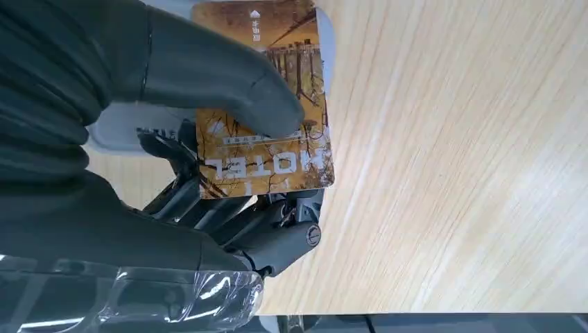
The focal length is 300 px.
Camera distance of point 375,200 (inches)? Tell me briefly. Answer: In camera coordinates, point 375,200 has a depth of 9.2 inches.
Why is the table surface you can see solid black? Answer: The table surface isn't black; it is a light, beige wood-grain colour.
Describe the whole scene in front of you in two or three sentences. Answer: A dark robotic hand, with clear tape around part of it, is holding an orange-brown card printed with the word HOTEL, which appears upside down. Behind it is a light surface with a wood-grain pattern, and a pale, rounded object is partly hidden behind the hand and card.
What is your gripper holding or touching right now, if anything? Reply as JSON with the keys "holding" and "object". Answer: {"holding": true, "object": "card"}
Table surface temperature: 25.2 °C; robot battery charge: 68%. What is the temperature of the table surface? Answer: The table surface temperature is 25.2 °C.
